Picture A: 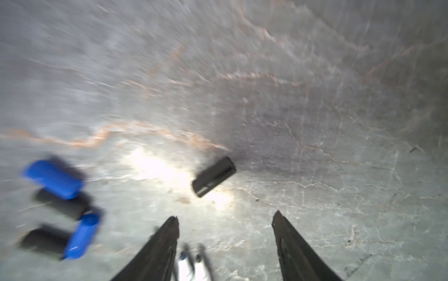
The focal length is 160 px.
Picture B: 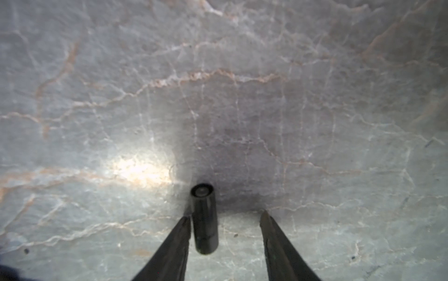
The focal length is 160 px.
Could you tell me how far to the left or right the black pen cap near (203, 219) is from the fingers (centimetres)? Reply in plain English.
Maybe 1.2 centimeters left.
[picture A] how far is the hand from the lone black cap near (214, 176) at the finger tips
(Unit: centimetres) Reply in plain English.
3.1 centimeters, roughly.
